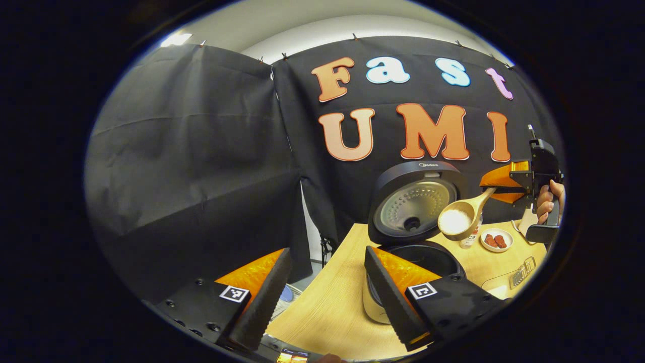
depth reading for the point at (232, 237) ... 582 millimetres
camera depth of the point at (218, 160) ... 556 millimetres
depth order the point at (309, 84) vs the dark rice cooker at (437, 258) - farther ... The point at (309, 84)
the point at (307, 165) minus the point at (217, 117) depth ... 506 millimetres
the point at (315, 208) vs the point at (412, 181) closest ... The point at (412, 181)
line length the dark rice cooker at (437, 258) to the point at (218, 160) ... 834 millimetres
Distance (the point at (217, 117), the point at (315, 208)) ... 899 millimetres
